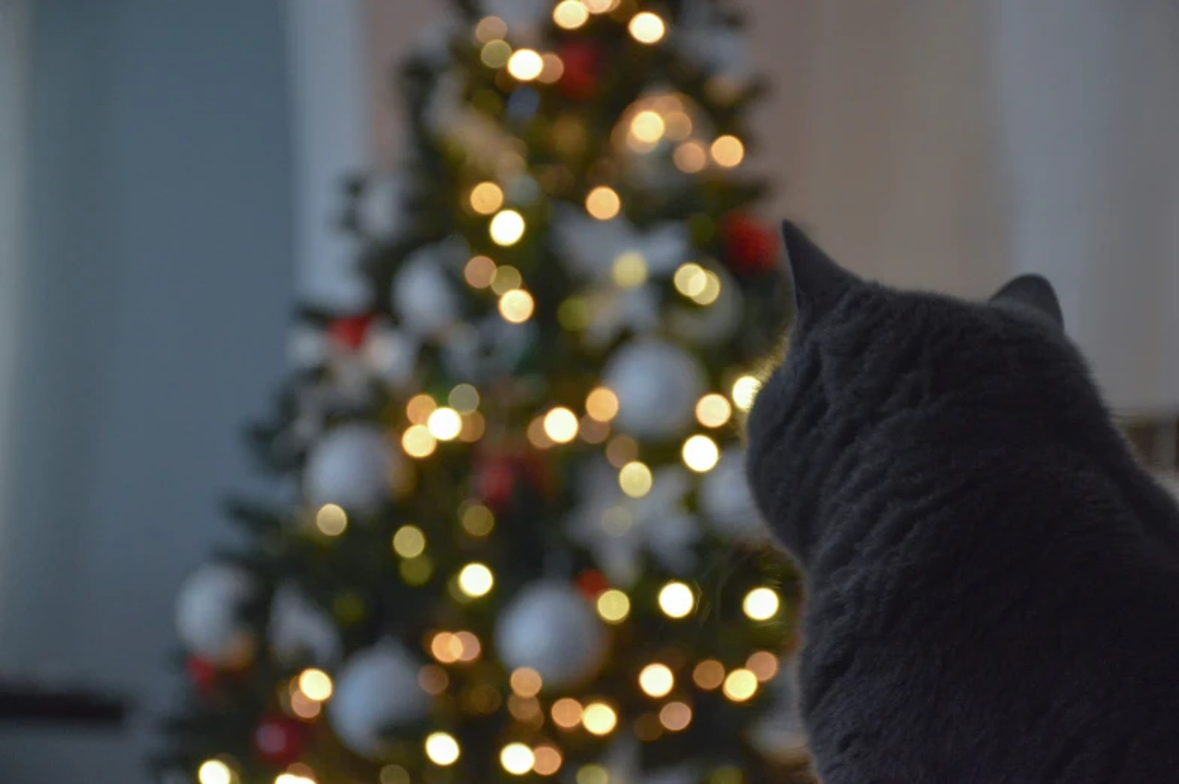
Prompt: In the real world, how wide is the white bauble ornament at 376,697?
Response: roughly 0.075 m

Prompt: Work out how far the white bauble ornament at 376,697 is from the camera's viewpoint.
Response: roughly 1.164 m

